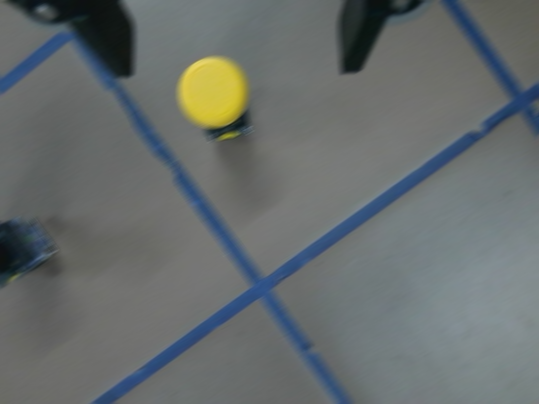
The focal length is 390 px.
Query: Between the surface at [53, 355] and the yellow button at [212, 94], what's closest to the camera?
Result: The yellow button at [212, 94]
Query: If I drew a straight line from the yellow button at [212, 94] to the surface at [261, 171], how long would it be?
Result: 0.099 m
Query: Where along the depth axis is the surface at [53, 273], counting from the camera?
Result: 0.330 m
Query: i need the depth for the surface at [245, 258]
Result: 0.337 m
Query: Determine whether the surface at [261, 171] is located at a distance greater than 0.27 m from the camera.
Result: Yep
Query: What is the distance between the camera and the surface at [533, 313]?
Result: 0.349 m
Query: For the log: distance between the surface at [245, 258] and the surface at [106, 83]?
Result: 0.192 m
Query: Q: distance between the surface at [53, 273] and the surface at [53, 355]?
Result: 0.069 m
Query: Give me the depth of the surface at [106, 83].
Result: 0.336 m
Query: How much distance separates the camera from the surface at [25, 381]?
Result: 0.326 m
